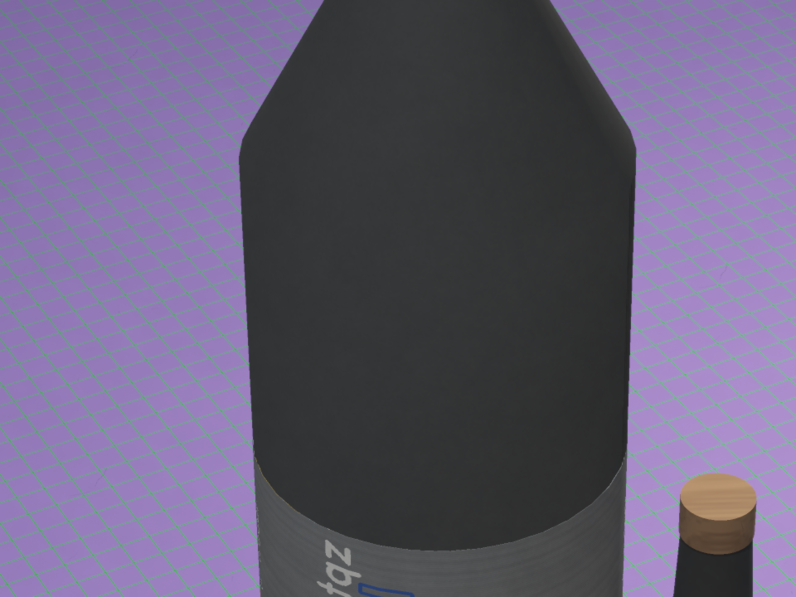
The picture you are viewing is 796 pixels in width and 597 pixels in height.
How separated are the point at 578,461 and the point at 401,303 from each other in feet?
0.217

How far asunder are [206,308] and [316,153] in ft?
3.623

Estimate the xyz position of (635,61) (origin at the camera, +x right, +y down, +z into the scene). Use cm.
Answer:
(14.6, -14.5, 200.2)

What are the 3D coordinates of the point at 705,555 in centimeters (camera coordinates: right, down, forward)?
(12.1, 10.1, 127.9)

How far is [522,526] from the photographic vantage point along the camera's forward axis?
73.1cm

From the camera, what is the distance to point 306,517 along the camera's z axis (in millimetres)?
740

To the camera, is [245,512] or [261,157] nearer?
[261,157]

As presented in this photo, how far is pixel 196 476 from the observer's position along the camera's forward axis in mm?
1670

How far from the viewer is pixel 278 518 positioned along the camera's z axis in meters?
0.751

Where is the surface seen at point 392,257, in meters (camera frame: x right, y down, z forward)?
(-0.001, -0.009, 0.686)

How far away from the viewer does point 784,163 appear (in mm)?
1904

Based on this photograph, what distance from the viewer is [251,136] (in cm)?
71.7

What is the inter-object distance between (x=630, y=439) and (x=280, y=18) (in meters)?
0.480

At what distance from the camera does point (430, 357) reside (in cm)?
69.9

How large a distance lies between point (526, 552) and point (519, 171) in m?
0.097

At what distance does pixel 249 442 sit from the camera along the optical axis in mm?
1693

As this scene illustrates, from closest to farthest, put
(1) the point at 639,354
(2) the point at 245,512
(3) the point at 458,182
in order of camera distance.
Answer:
1. (3) the point at 458,182
2. (2) the point at 245,512
3. (1) the point at 639,354

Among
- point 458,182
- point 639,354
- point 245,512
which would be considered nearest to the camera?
point 458,182

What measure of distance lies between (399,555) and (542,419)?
0.047m

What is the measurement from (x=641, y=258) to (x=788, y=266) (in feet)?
0.268

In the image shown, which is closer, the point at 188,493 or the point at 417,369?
the point at 417,369

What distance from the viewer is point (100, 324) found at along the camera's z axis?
1781 millimetres

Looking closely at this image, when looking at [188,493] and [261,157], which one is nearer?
[261,157]
